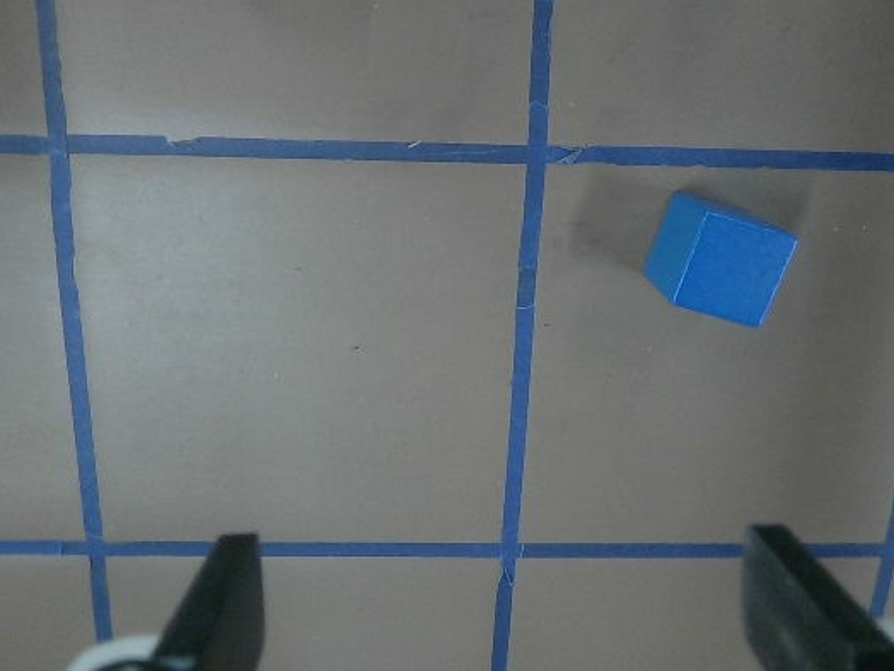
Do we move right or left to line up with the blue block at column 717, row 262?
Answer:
right
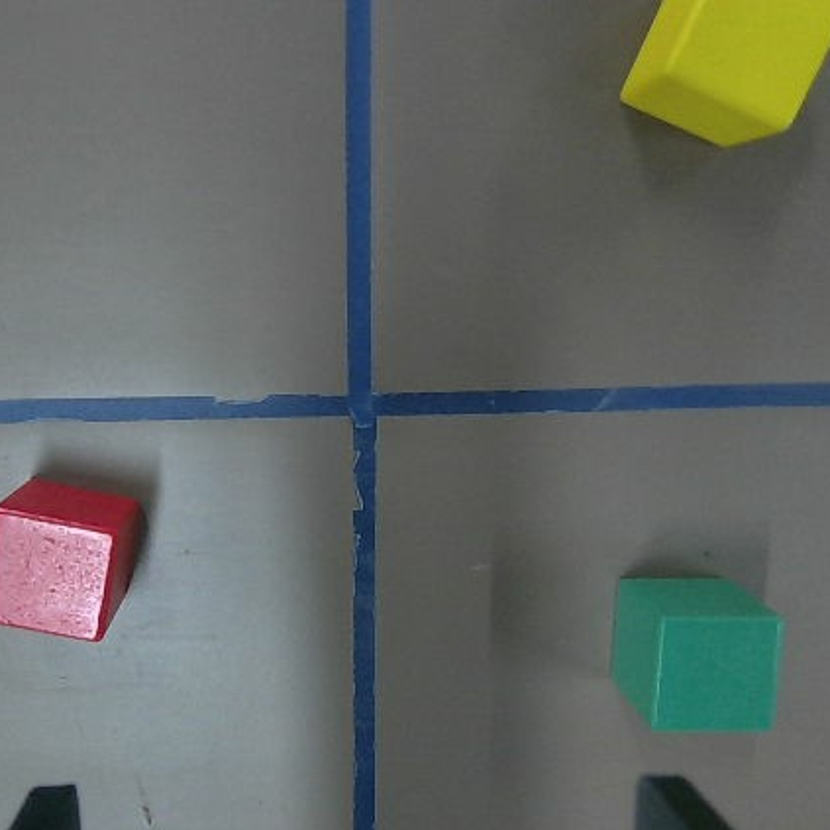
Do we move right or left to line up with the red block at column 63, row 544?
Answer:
left
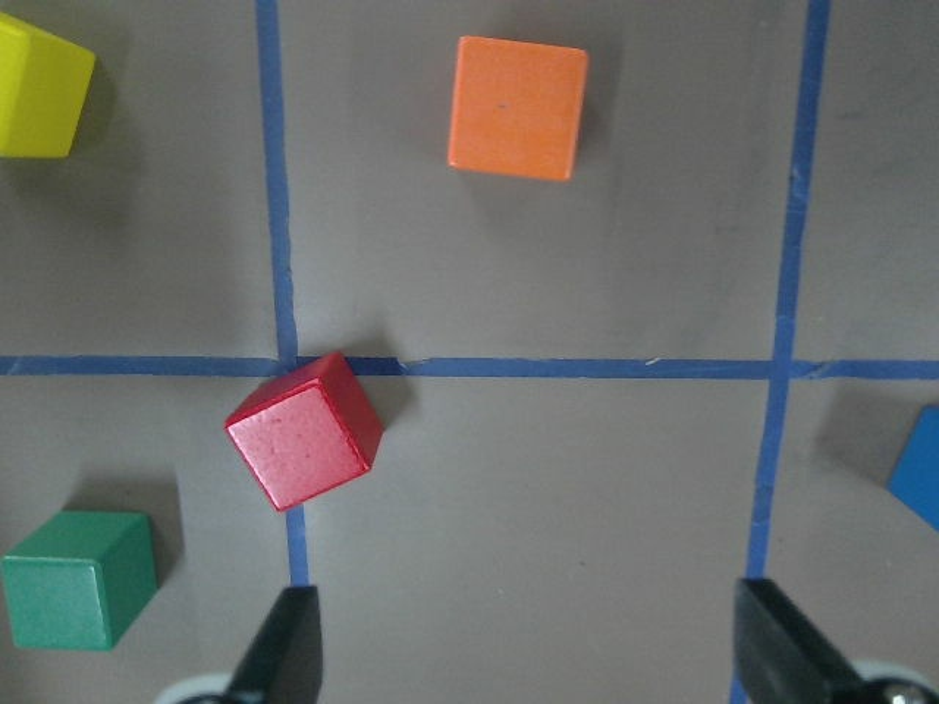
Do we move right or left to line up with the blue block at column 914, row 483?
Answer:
right
